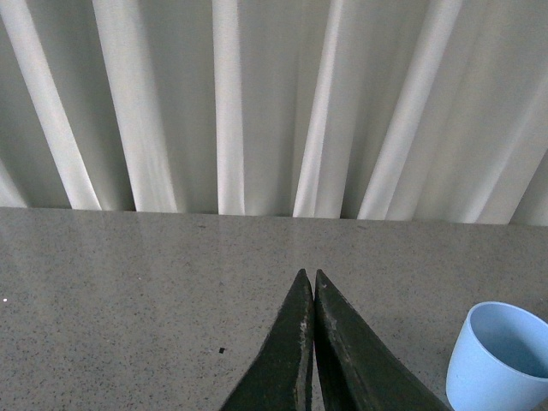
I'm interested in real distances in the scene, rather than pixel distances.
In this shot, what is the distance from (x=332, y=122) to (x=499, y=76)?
0.826ft

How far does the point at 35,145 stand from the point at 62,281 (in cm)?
26.0

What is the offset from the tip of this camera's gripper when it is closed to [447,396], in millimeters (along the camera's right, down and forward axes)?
(166, 167, 240)

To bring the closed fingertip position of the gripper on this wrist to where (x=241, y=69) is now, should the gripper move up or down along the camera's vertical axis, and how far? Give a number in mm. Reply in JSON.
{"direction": "up", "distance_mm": 214}

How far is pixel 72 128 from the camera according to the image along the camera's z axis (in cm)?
50.9

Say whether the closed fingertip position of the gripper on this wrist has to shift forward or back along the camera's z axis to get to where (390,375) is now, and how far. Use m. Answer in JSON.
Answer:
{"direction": "back", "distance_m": 0.040}

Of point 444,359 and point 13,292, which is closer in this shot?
point 444,359

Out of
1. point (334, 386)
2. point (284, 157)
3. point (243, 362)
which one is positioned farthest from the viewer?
point (284, 157)

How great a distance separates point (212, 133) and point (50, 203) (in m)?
0.357

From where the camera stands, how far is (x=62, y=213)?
605mm

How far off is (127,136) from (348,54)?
0.349 metres

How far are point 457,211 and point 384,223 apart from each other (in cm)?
14.8

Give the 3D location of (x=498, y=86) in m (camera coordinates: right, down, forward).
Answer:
(0.335, -0.184, 0.504)

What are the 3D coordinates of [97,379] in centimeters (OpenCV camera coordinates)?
(-18.3, 17.5, 35.0)

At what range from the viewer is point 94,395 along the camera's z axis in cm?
33.7

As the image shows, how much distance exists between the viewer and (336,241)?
1.860ft

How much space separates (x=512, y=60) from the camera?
18.93 inches

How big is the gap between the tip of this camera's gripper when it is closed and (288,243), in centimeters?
45.5

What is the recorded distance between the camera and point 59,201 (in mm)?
640

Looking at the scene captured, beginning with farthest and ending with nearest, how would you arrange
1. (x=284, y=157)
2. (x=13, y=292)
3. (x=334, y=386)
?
(x=284, y=157), (x=13, y=292), (x=334, y=386)

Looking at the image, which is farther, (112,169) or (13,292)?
(112,169)

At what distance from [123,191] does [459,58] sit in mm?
582

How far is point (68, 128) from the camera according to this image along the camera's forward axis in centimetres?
51.0

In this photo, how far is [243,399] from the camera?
0.057 meters

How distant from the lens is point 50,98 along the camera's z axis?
0.486 metres

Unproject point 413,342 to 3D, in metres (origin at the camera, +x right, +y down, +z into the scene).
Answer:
(0.166, 0.156, 0.403)

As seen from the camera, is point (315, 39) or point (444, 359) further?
point (315, 39)
